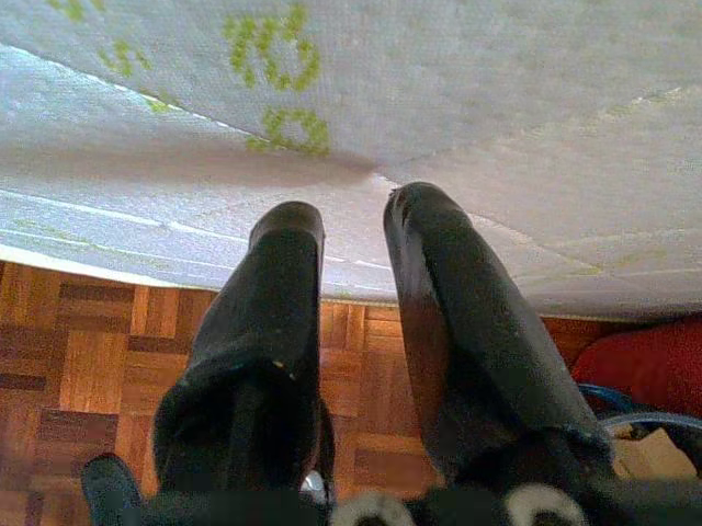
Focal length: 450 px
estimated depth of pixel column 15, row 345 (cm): 71.6
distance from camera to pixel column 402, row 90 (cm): 8.1
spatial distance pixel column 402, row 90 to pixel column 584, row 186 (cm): 7.0
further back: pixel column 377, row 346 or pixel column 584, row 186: pixel column 377, row 346
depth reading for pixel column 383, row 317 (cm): 70.9
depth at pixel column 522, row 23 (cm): 6.3
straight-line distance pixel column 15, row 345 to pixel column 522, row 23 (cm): 88.2
